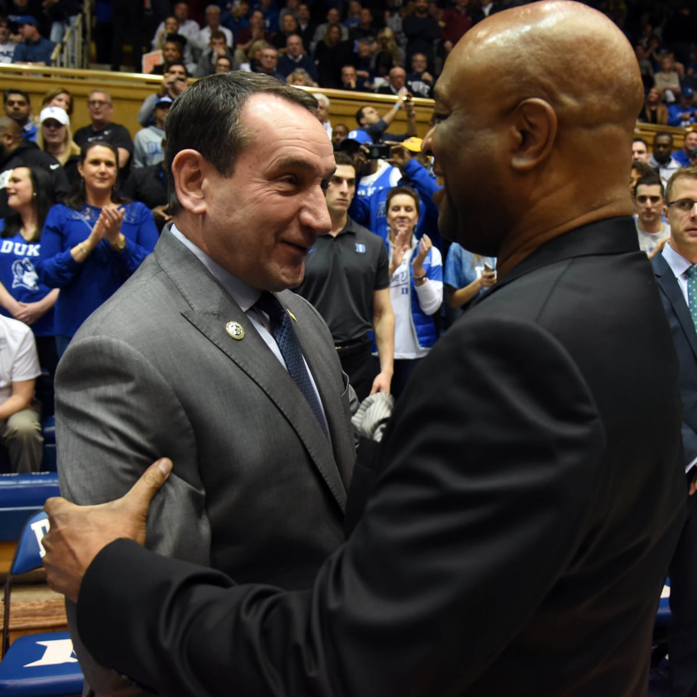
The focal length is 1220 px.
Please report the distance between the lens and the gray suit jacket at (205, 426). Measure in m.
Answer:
Somewhere near 1.50 m.
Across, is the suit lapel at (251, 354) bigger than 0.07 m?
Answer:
yes
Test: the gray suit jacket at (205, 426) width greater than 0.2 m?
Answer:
yes
